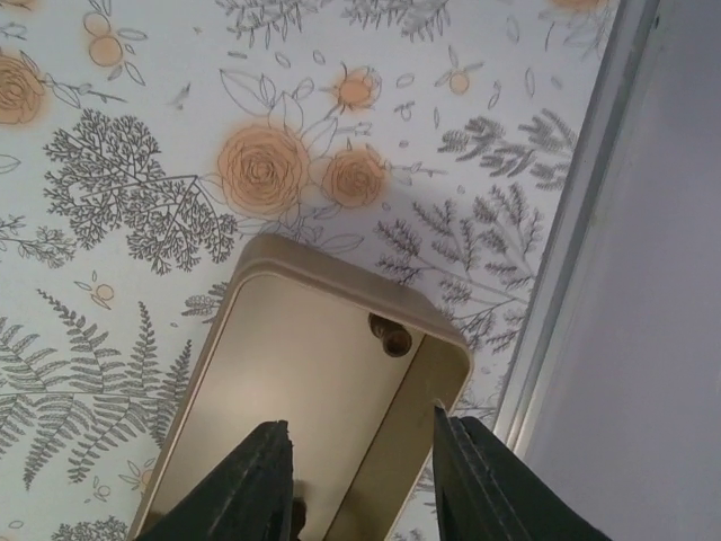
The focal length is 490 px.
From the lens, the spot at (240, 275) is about 7.4 in away.
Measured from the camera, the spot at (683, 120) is 8.7 in away.
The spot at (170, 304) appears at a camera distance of 8.9 in.
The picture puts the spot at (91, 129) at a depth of 8.0 in.
